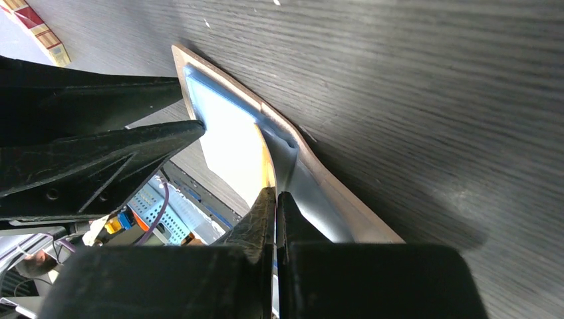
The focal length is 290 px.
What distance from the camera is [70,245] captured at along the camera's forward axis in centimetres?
63.4

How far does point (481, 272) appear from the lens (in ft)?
0.33

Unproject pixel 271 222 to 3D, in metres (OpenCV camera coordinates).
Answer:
(-0.004, 0.021, 0.097)

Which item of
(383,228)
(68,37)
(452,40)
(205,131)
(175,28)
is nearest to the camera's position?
(452,40)

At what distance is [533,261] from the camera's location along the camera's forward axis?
8.2 centimetres

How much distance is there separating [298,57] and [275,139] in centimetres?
4.4

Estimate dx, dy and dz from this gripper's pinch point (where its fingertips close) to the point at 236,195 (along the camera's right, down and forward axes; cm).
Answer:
(-4.1, 1.6, 11.8)

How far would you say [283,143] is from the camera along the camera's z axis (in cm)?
12.7

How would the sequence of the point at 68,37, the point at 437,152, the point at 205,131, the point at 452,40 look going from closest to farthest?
the point at 452,40
the point at 437,152
the point at 205,131
the point at 68,37

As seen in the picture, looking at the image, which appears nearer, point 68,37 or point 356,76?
point 356,76

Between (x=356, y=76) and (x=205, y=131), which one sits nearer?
(x=356, y=76)

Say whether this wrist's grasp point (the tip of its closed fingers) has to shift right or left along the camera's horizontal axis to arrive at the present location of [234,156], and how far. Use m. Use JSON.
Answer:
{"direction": "left", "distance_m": 0.027}

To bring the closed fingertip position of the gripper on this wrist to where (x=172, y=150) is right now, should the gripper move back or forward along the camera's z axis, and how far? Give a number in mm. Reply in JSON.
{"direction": "forward", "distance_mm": 23}

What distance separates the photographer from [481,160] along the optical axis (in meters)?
0.07

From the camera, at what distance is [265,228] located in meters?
0.09

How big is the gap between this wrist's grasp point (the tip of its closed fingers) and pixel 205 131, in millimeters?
63

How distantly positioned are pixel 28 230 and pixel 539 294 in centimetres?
21.9

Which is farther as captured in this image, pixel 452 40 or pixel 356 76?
pixel 356 76

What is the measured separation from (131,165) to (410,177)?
0.15 meters

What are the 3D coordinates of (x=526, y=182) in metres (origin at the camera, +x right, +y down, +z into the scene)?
(0.058, 0.005, 0.068)

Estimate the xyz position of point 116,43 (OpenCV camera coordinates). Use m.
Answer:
(-0.131, -0.092, 0.224)

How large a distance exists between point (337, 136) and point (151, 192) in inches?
34.43

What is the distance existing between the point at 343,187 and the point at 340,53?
58mm

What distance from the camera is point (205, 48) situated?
5.25 inches

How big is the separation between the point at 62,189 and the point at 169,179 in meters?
0.34

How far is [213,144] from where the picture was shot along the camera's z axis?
0.18 meters

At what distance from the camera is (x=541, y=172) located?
0.07 m
